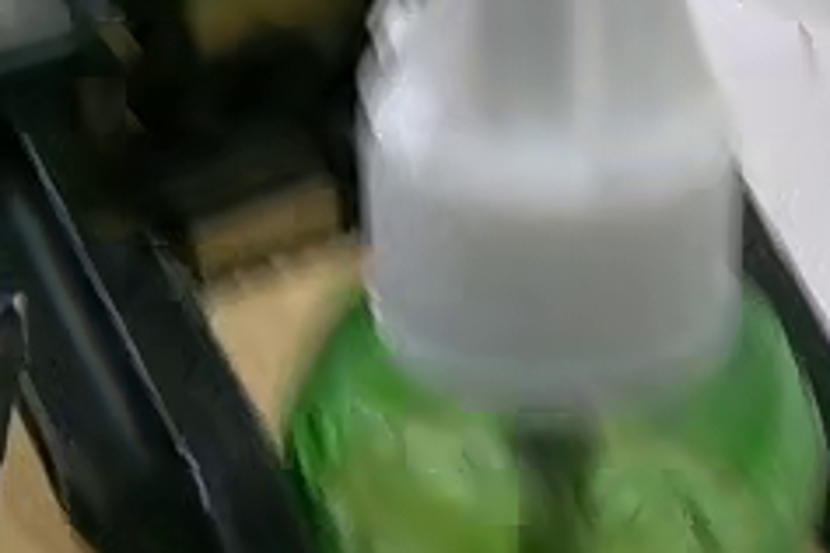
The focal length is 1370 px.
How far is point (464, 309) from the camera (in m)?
0.10
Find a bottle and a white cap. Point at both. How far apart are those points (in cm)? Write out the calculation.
Bottle: pixel (555, 442), depth ~ 10.1 cm
White cap: pixel (548, 138), depth ~ 9.2 cm
Gap in the image plane ~ 2.2 cm
Depth gap = 10.1 - 9.2 = 0.9 cm
Straight-line distance = sqrt(gap in the image plane**2 + depth gap**2) = sqrt(2.2**2 + 0.9**2) = 2.4 cm
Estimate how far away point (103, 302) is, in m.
0.13
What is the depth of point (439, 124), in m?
0.10
